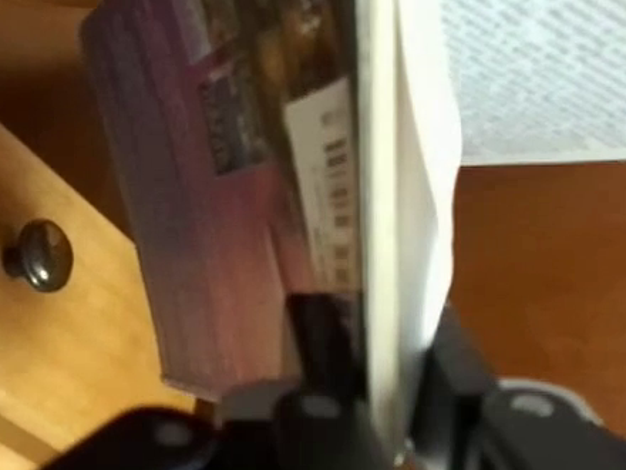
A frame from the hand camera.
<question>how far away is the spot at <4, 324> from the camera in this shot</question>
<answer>29.1cm.</answer>
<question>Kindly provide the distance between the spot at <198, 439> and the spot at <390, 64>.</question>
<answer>~5.7cm</answer>
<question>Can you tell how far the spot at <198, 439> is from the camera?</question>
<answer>Approximately 11.8cm.</answer>
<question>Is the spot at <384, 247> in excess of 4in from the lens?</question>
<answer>yep</answer>
